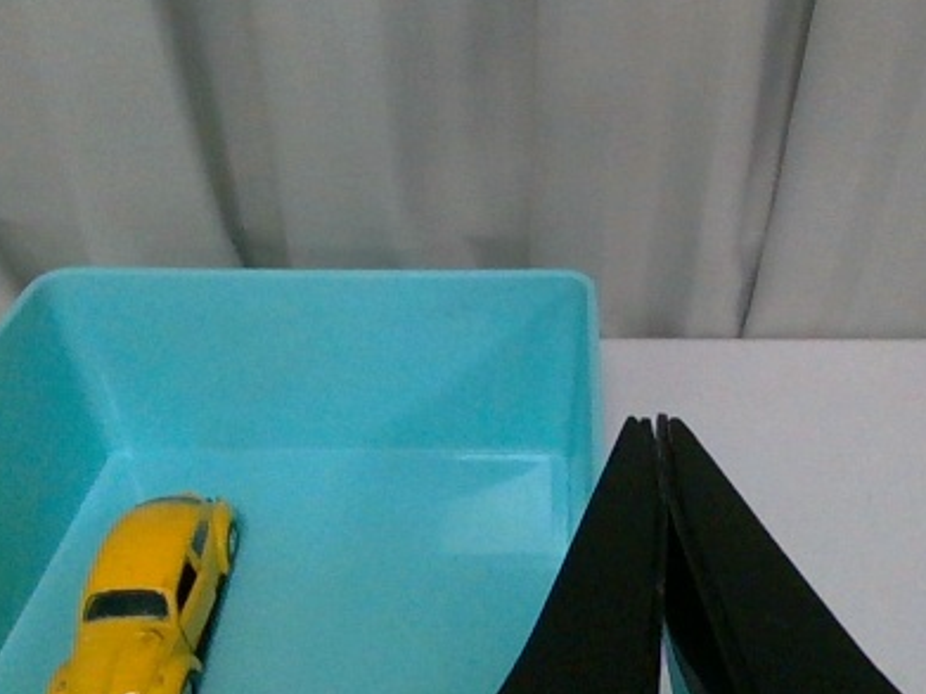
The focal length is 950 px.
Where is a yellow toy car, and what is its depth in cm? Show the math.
Position in the image: (145, 621)
Edge pixels: (83, 608), (204, 641)
Apparent span = √((204 - 83)² + (641 - 608)²) = 125 px
Actual span ≈ 4.5 cm
Distance from the camera = focal length · actual span / apparent span = 950 · 4.5 / 125 = 34.2 cm
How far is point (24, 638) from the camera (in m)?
0.36
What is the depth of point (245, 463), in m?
0.45
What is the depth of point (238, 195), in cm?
48.2
